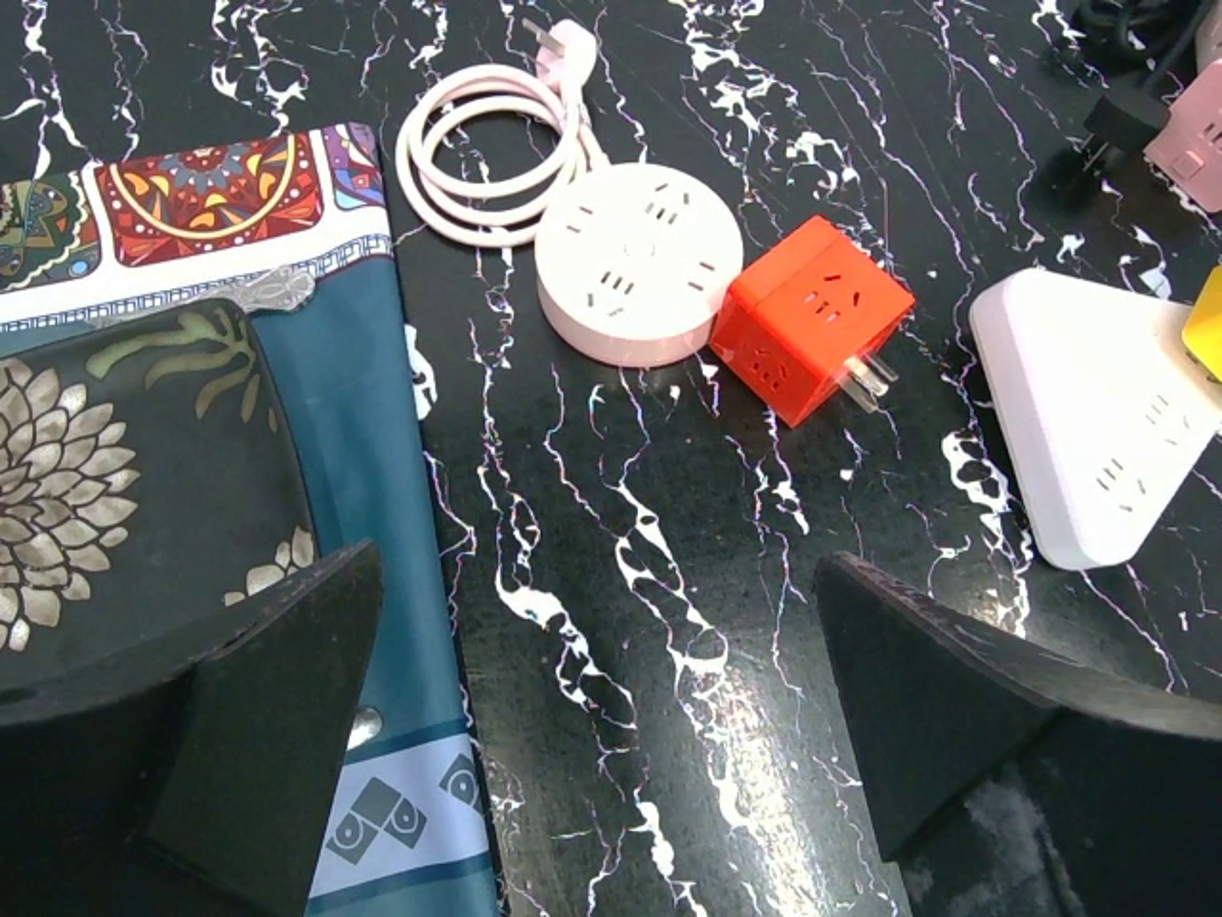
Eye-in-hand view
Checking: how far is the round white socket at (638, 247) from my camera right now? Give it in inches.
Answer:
Around 14 inches.
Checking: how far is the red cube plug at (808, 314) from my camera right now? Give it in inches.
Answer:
Around 12 inches.
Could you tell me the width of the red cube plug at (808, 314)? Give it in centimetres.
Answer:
I'd say 8 centimetres.
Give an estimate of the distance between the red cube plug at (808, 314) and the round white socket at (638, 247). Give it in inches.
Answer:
Just about 4 inches.
